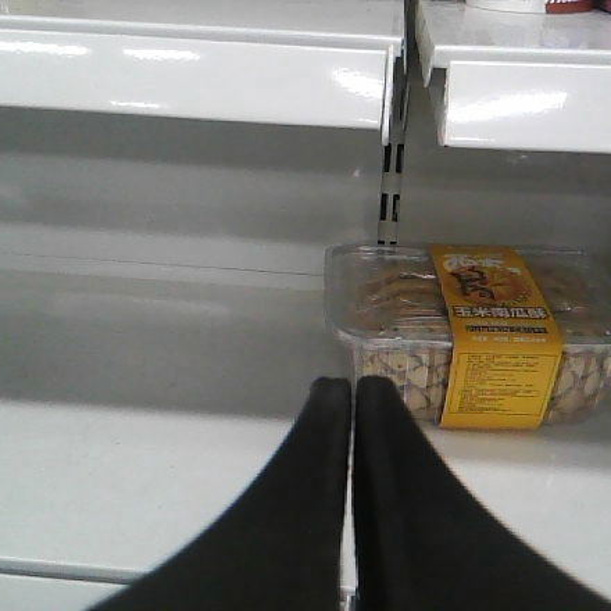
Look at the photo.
To center the gripper on the yellow label at (508, 340), go left or right? Return JSON.
Answer:
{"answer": "right"}
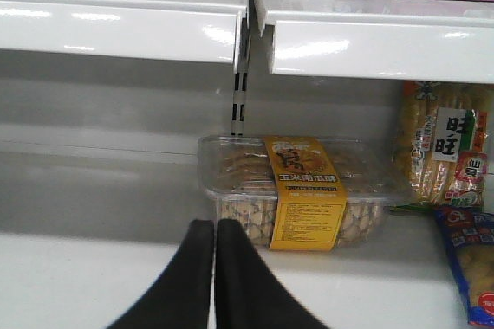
To center the gripper on the yellow label, go left or right? Return JSON.
Answer:
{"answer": "right"}
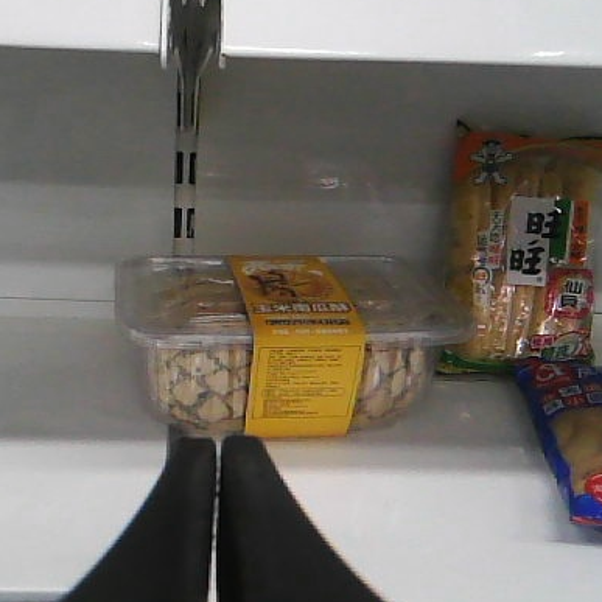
To center the gripper on the yellow label, go left or right? Return JSON.
Answer:
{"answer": "right"}
